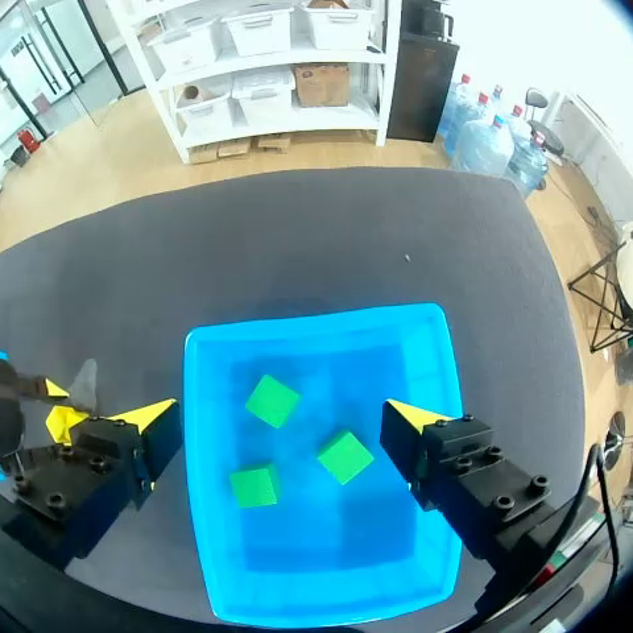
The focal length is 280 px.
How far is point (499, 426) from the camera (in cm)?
18.9
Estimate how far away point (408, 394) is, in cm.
20.6
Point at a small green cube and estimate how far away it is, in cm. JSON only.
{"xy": [272, 402], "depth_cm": 19.7}
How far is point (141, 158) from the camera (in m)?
1.466
